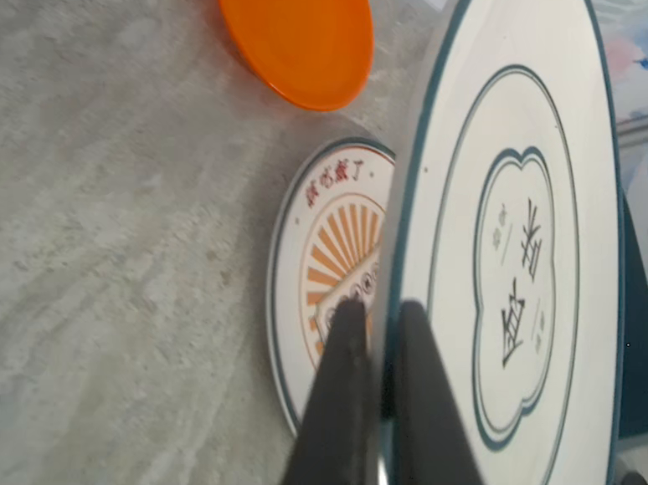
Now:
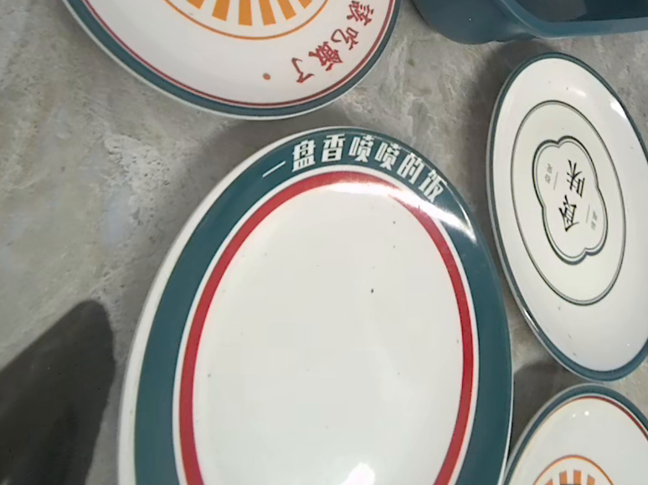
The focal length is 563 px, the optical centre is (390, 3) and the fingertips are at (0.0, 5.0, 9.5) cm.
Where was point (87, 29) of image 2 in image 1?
[284, 400]
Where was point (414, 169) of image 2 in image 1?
out of view
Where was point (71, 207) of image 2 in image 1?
out of view
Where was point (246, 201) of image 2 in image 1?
out of view
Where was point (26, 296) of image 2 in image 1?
out of view
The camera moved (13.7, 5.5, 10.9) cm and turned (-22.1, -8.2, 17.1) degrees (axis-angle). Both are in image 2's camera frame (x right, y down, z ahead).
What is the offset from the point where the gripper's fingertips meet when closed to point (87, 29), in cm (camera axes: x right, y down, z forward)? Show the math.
Match in image 1: (284, 400)
Lens distortion: small
Corrected for the turn = (284, 400) rotated by (22.1, 8.2, -17.1) degrees = (448, 135)
Parallax in x = 448 − 87 = 361 px
Pixels from centre = 448 − 390 = 58 px
Depth = (focal length × move right − pixels from centre × move ahead) / parallax = (563 × 13.7 − 58 × 10.9) / 361 = (7713.1 − 632.2) / 361 = 7080.9 / 361 = 19.6 cm
Right of the camera = (x − centre x) × depth / focal length = (87 − 390) × 19.6 / 563 = -10.5 cm
Down from the camera = (y − centre y) × depth / focal length = (29 − 3) × 19.6 / 563 = 0.9 cm
Offset = (right, down, depth) − fingertips = (-10.5, 0.9, 19.6) − (0.0, 5.0, 9.5) = (-10.5, -4.1, 10.1) cm
Between the fingers? no
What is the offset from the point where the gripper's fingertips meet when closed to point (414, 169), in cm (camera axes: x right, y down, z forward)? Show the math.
Match in image 1: out of view, so can't triangulate
Estimated depth ≈ 28.2 cm
Right of the camera ≈ 1.2 cm
Down from the camera ≈ 7.8 cm
Offset = (right, down, depth) − fingertips = (1.2, 7.8, 28.2) − (0.0, 5.0, 9.5) = (1.2, 2.8, 18.7) cm
Between the fingers? no
